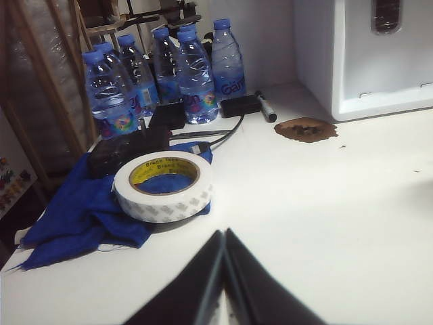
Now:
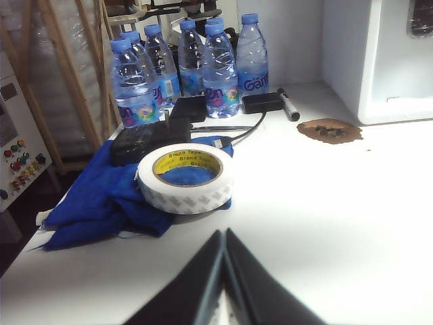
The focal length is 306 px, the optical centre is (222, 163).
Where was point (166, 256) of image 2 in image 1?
[146, 266]
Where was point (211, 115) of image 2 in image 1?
[190, 121]
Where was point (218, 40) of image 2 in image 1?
[191, 46]
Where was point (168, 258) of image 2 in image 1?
[148, 268]
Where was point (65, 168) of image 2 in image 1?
[51, 183]
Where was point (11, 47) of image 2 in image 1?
out of view
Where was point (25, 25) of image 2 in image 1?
[1, 41]
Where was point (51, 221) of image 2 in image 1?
[29, 239]
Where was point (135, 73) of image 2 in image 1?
[110, 84]
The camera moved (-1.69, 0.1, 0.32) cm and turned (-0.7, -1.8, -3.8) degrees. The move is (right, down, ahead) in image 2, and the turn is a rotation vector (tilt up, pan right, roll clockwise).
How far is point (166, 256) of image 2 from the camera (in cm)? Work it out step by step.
Match in image 1: (146, 266)
Lens distortion: small
With the camera's turn undone = (146, 266) rotated by (0.7, 1.8, 3.8) degrees = (150, 256)
Shift in x = 150 - 166 = -16 px
Pixels from centre = 150 - 222 = -72 px
Depth = (focal length * move right - pixels from centre * move ahead) / shift = (306 * (-1.69) - (-72) * 0.32) / (-16) = (-517.14 - (-23.04)) / (-16) = -494.1 / (-16) = 30.9 cm
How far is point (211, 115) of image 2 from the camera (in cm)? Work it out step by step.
Match in image 1: (190, 121)
Lens distortion: small
With the camera's turn undone = (190, 121) rotated by (0.7, 1.8, 3.8) degrees = (203, 116)
Shift in x = 203 - 211 = -8 px, too small to triangulate
Depth ≈ 60.1 cm
